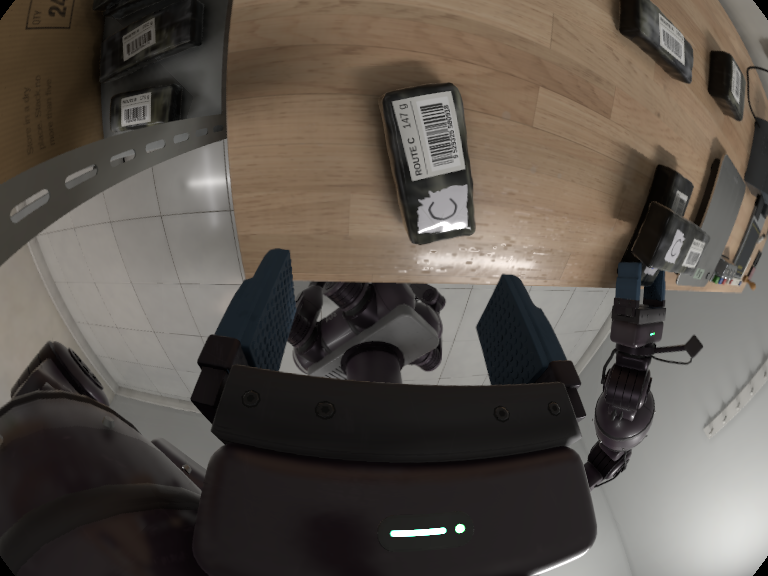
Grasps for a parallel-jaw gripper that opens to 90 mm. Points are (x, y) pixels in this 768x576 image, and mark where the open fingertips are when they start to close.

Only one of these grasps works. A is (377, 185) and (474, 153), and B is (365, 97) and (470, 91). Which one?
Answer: A

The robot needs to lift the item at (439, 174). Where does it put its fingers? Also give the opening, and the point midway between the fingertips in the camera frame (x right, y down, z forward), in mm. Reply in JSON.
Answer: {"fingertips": [[377, 172], [471, 154]], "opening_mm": 81, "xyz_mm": [34, -103, 214]}

